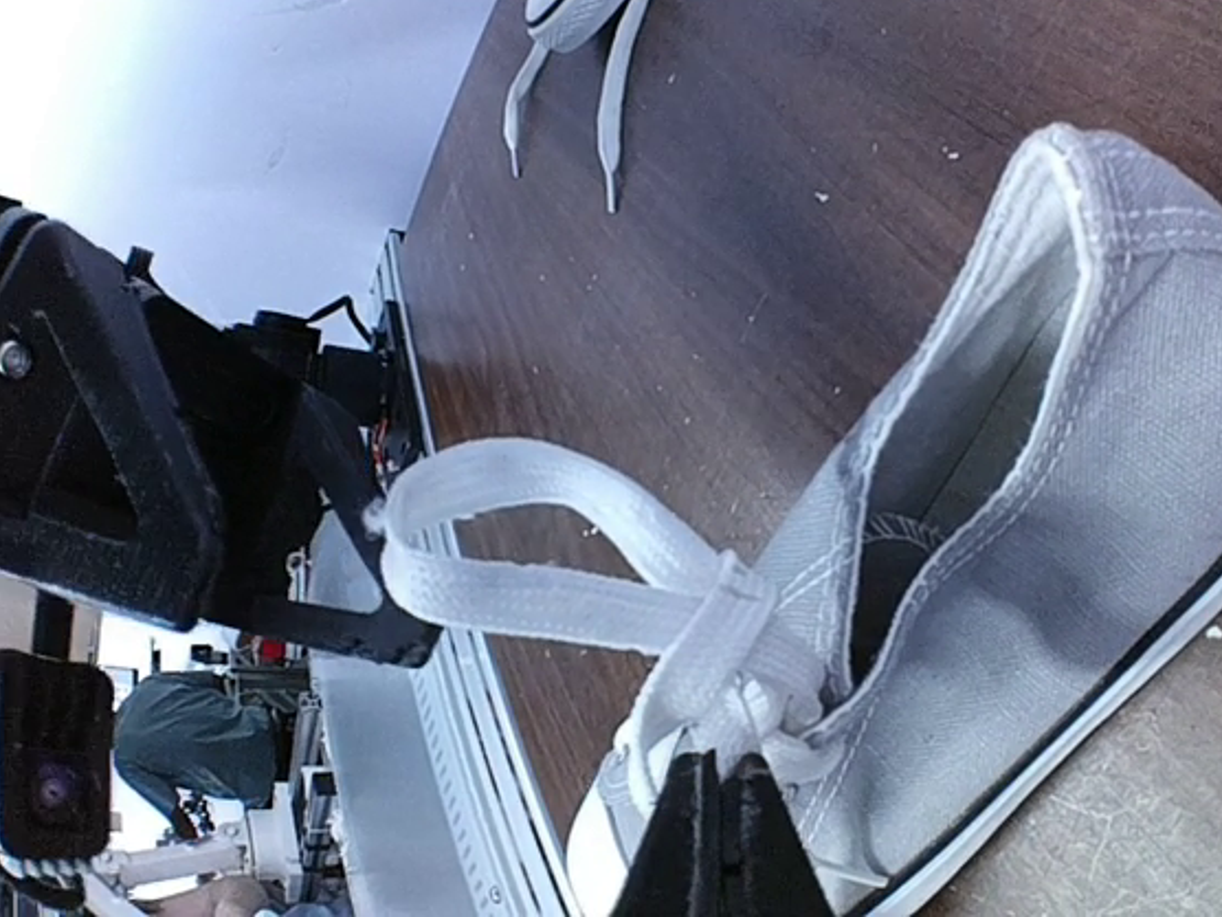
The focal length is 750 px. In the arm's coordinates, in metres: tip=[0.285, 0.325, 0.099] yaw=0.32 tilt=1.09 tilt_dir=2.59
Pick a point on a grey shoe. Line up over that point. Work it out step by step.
Grey shoe: at (1086, 456)
Going straight down, the gripper lands at: (941, 735)
Offset right in the image ≈ 0.039 m
Offset up in the image ≈ 0.043 m
Image right, in the arm's axes = (cos(yaw), sin(yaw)) = (cos(0.32), sin(0.32)) = (0.949, 0.315)
Image up, in the arm's axes = (-sin(yaw), cos(yaw)) = (-0.315, 0.949)
Move = offset right * image right + offset up * image up = 0.039 * (0.949, 0.315) + 0.043 * (-0.315, 0.949) = (0.023, 0.053) m
Target = tip + move = (0.285, 0.325) + (0.023, 0.053) = (0.308, 0.378) m
Length of the move = sqrt(0.023^2 + 0.053^2) = 0.058 m
Already lined up (within 0.02 m)? 0.058 >= 0.02, so no
